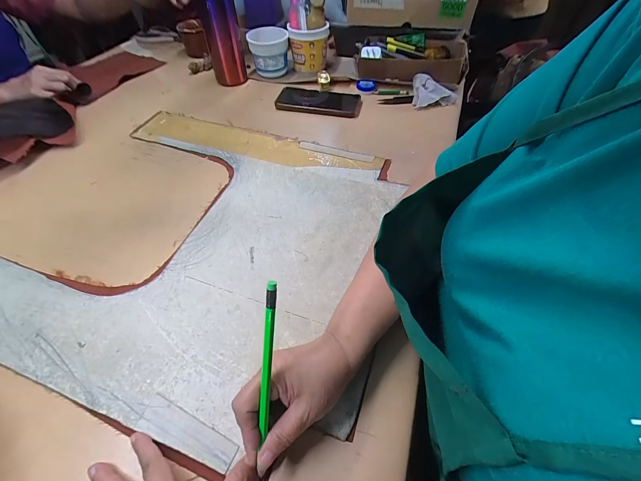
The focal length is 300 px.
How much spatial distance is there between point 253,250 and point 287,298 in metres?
0.085

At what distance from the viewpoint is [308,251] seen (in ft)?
1.265

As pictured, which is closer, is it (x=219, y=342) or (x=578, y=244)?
(x=578, y=244)

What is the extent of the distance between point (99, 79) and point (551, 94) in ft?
3.315

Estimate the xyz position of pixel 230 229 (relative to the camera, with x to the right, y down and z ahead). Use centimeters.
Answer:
(-12.5, -1.5, 41.0)

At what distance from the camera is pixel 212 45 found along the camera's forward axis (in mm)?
598

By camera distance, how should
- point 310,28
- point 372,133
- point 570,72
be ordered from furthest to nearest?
point 310,28, point 372,133, point 570,72

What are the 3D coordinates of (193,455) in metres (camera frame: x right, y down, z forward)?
(-0.109, 0.185, 0.254)

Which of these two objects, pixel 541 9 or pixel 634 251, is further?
pixel 541 9

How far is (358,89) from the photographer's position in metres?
0.640

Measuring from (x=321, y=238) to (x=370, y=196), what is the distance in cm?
10.8

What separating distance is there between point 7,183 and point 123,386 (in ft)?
1.413

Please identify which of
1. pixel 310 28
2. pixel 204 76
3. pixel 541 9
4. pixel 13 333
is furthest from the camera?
pixel 541 9

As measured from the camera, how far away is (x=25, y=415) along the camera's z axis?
276mm

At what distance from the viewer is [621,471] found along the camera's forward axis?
0.351 feet

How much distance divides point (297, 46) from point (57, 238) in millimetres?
584

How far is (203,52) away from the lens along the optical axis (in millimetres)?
728

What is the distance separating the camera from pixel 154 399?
281mm

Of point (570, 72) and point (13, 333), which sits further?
point (13, 333)

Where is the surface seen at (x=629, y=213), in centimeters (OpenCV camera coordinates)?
(14.9, -1.3, 14.3)

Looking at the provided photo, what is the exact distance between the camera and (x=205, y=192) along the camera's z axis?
463mm

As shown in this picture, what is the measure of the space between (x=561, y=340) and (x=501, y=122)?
16.5 centimetres

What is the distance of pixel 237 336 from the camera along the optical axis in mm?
321
